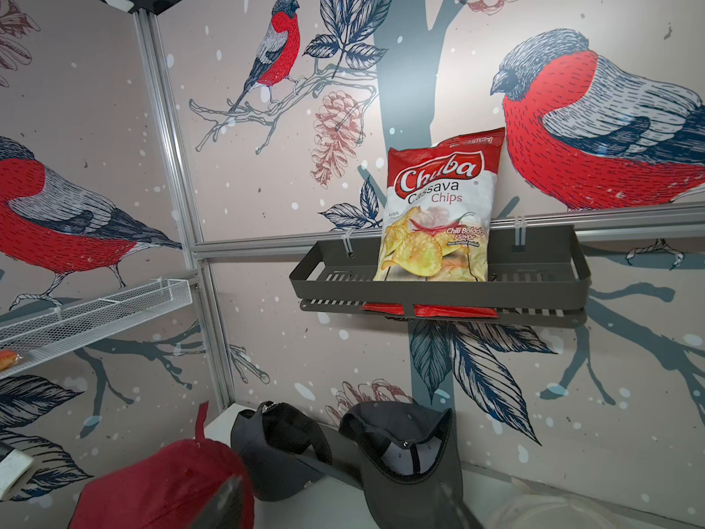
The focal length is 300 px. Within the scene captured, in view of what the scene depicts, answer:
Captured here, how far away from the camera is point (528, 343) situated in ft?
1.751

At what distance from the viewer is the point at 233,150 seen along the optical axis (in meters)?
0.680

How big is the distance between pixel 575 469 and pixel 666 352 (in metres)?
0.235

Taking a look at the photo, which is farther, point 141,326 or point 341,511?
point 141,326

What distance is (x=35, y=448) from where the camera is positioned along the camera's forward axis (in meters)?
0.520

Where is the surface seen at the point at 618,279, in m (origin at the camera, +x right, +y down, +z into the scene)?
(0.396, 0.021, 0.461)

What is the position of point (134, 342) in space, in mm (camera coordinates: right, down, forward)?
(-504, 167, 664)

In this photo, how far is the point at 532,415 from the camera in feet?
1.806

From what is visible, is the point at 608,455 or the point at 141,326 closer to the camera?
the point at 608,455

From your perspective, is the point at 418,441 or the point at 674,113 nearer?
the point at 674,113

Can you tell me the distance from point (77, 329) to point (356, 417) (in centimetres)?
55.6

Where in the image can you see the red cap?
(159, 485)

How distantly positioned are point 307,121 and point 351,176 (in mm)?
139

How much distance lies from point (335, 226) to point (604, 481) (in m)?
0.624

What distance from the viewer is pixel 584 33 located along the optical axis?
0.406m

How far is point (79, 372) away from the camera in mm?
574

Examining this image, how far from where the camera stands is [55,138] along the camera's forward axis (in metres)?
0.540

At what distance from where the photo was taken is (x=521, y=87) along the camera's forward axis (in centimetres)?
44.9
